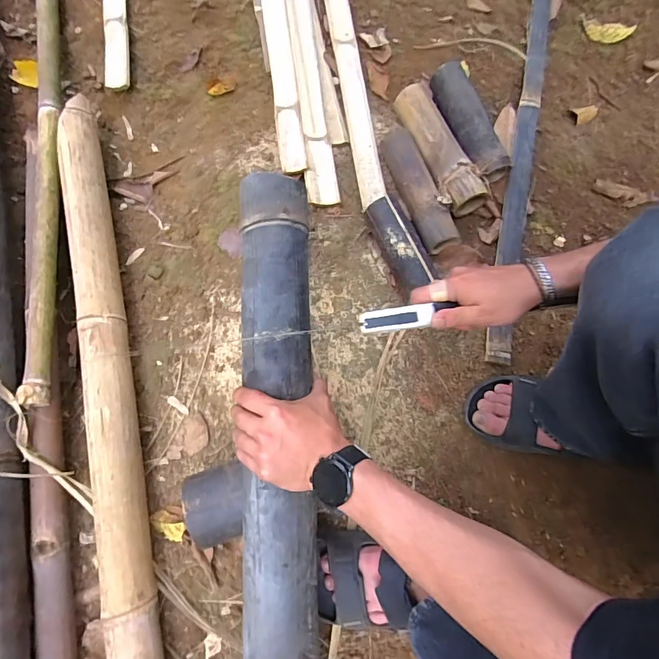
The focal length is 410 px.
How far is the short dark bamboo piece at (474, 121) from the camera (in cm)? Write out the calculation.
Edge pixels: (439, 66), (497, 173)
Real size: about 22.1 cm
Apparent size = sqrt((497 - 439)^2 + (173 - 66)^2) = 122 px
Distance from the camera = focal length * real size / apparent size = 410 * 22.1 / 122 = 74.3 cm
